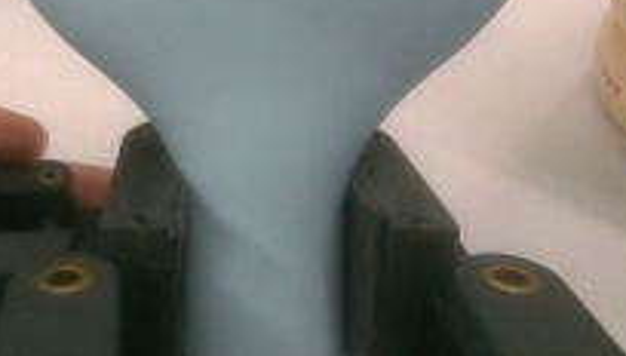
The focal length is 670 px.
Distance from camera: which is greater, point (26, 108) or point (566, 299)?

point (26, 108)

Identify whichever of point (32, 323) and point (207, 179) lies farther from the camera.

point (207, 179)

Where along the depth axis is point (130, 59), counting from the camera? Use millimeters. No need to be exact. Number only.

77

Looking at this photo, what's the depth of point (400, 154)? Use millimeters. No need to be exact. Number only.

93

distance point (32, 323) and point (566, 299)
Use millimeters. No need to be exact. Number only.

53

